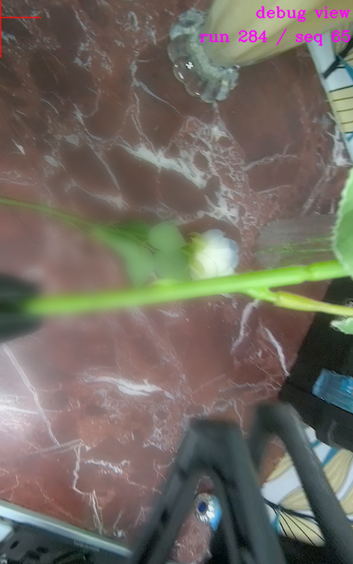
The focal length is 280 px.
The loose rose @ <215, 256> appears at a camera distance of 346 mm.
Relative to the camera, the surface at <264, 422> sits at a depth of 129 mm.
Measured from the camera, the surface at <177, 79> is 363 mm away.
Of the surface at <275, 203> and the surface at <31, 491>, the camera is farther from the surface at <275, 203>.
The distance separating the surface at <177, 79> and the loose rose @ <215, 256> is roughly 216 mm.
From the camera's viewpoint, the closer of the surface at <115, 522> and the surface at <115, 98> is the surface at <115, 98>.
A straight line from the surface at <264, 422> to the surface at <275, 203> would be 391 mm long.
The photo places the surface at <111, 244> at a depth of 341 mm.
